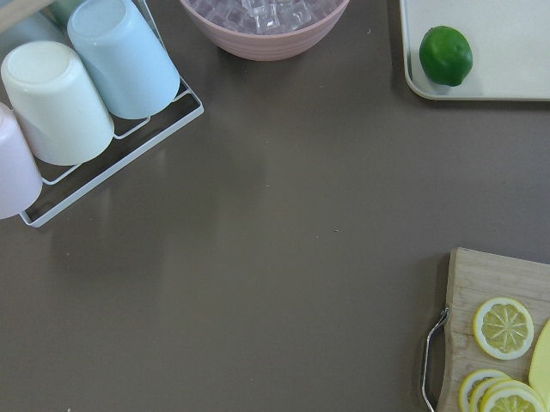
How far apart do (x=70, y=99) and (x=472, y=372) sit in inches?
16.90

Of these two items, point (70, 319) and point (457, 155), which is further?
point (457, 155)

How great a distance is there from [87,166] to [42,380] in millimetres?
224

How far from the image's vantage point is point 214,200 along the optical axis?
439 millimetres

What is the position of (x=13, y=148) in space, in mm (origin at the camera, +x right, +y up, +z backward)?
(-203, 46, -309)

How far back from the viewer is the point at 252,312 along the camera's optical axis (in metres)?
0.41

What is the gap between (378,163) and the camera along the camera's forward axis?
1.477 ft

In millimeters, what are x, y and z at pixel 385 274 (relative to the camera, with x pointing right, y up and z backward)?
(116, -69, -420)

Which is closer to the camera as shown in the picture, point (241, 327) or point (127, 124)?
point (241, 327)

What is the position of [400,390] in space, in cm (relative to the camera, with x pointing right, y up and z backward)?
(12.3, -17.9, -39.2)

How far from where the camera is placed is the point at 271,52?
0.41 m

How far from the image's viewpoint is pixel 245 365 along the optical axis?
398mm

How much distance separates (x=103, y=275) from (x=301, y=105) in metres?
0.29

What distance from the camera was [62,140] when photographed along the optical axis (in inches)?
13.00

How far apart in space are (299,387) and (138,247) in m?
0.22

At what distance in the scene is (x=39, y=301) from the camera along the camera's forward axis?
1.351 feet

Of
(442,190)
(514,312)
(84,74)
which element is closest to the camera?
(84,74)

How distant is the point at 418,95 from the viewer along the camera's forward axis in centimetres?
47.1

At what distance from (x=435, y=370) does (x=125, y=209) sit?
36.2cm

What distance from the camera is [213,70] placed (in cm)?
47.8

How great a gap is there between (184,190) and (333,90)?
210 millimetres

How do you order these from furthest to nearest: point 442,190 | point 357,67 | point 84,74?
point 357,67 → point 442,190 → point 84,74

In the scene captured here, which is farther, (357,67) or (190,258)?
(357,67)
